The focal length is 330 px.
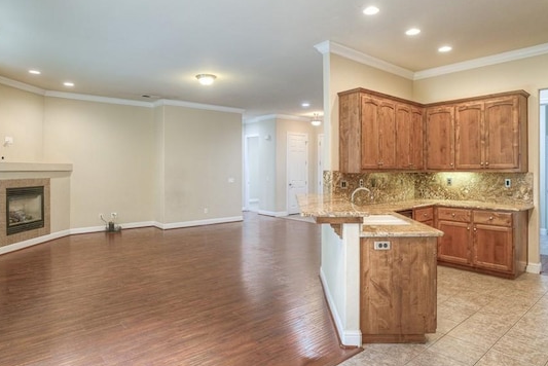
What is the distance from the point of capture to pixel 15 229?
5.87 m

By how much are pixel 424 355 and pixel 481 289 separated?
6.02ft

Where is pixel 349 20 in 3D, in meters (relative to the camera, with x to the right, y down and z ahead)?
(0.79, -1.73, 3.52)

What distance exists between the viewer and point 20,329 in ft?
9.85

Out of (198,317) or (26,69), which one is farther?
(26,69)

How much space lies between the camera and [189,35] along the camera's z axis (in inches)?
155

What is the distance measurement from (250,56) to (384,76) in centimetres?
202

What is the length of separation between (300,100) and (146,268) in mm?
4959

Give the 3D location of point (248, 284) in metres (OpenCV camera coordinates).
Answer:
(-0.32, 1.24, 4.14)

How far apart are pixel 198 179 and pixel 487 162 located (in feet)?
19.7

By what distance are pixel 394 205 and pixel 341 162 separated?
1.09 metres

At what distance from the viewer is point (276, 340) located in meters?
2.80

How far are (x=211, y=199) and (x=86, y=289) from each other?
460cm

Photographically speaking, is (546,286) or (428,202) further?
(428,202)

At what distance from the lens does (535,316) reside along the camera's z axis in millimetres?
3195

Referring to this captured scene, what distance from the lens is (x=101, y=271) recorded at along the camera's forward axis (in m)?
4.62

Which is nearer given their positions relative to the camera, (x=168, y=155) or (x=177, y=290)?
(x=177, y=290)

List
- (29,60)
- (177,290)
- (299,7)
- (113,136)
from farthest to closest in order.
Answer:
(113,136)
(29,60)
(177,290)
(299,7)

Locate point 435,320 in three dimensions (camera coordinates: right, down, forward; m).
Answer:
(1.32, 1.12, 2.76)

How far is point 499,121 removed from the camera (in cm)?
448

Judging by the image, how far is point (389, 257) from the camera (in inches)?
108

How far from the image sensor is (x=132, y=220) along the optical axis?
310 inches

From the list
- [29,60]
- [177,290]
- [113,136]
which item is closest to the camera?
[177,290]
